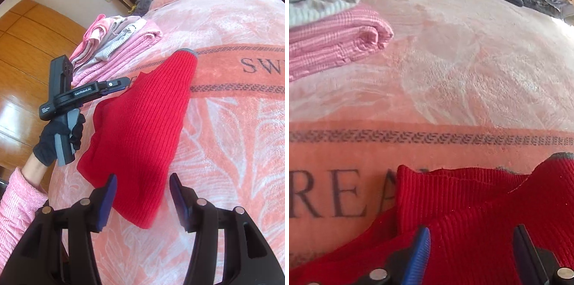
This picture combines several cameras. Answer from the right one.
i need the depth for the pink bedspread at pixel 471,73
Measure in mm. 318 mm
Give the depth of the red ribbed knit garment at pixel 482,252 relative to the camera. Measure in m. 0.132 m
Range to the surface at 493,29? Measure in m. 0.485 m
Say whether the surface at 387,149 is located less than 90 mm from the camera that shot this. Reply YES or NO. NO
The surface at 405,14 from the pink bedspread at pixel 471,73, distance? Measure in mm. 214 mm
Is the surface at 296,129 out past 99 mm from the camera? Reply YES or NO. YES
